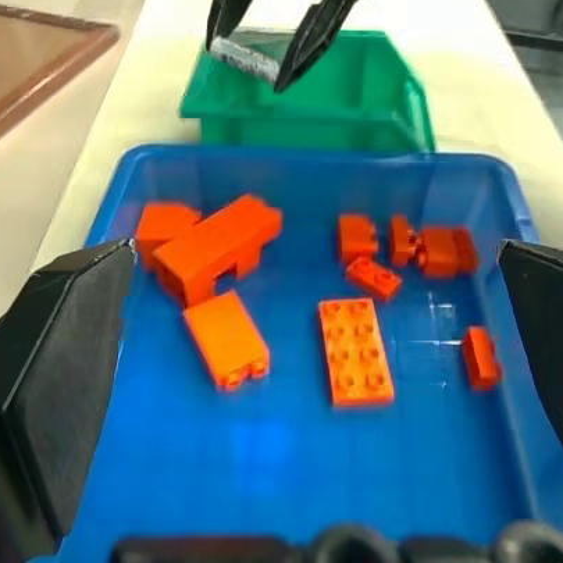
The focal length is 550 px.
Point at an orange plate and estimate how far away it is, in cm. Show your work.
Location: (352, 337)
Opposite edges: (325, 357), (383, 347)
Apparent span = sqrt((383 - 325)**2 + (357 - 347)**2) = 59 px
True span ~ 2.9 cm
Depth = focal length * true span / apparent span = 550 * 2.9 / 59 = 27.0 cm
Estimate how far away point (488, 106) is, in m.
0.457
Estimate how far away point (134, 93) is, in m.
0.459
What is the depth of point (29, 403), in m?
0.061
